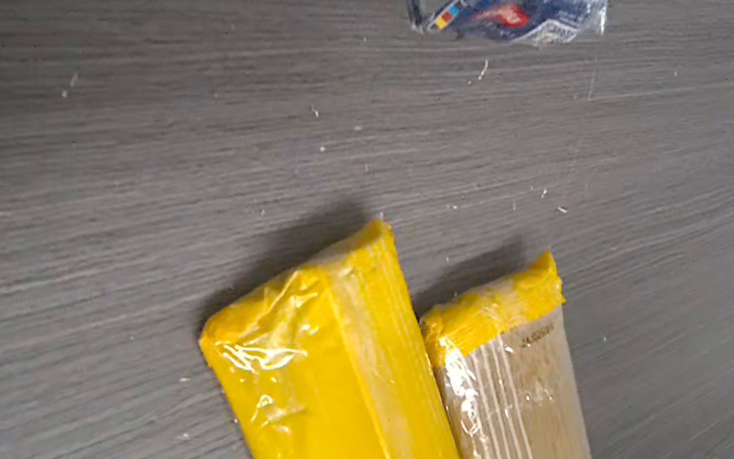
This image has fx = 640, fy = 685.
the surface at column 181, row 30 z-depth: 10 inches
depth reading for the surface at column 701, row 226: 19 inches
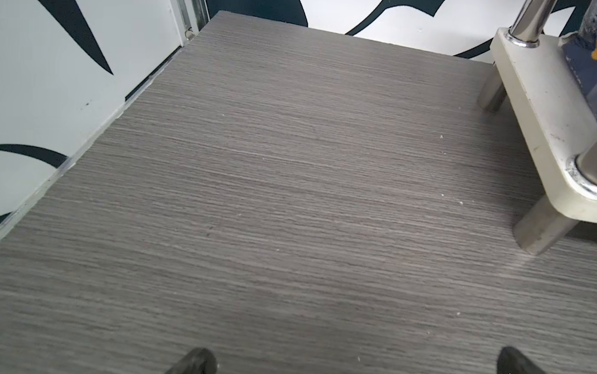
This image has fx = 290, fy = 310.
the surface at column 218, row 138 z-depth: 10 inches
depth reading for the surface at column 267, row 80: 12 inches
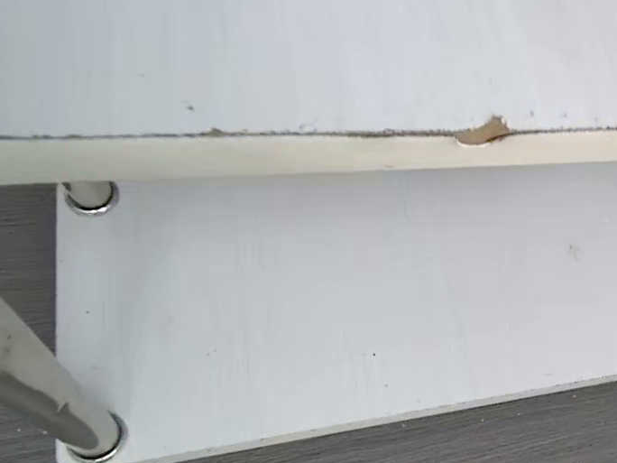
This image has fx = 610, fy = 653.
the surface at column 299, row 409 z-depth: 17 inches
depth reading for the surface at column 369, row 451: 19 inches
